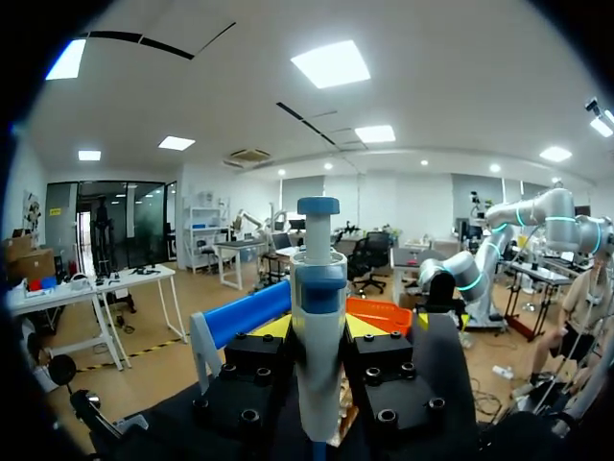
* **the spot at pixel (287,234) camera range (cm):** 279.5
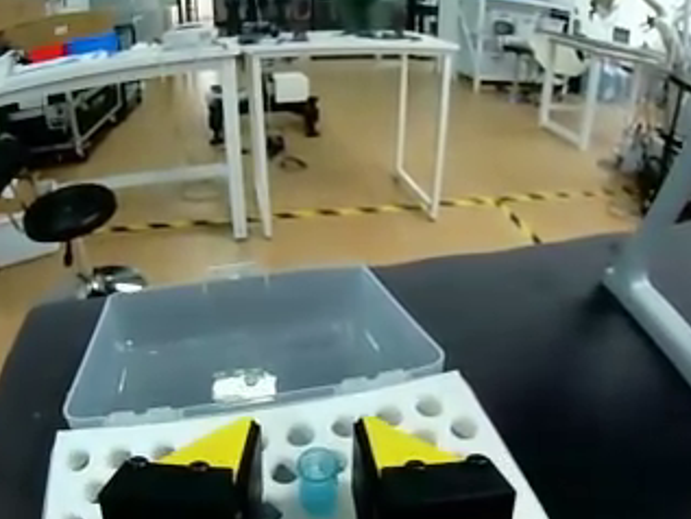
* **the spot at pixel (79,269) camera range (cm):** 141.0
